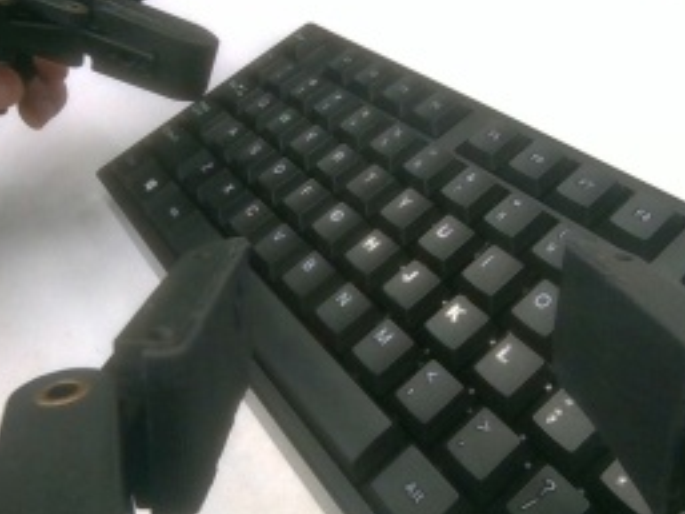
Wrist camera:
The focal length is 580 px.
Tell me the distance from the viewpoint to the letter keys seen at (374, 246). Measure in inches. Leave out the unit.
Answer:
7.2
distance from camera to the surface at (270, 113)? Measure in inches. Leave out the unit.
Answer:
9.6
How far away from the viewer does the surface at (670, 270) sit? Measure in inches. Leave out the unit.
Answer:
6.0
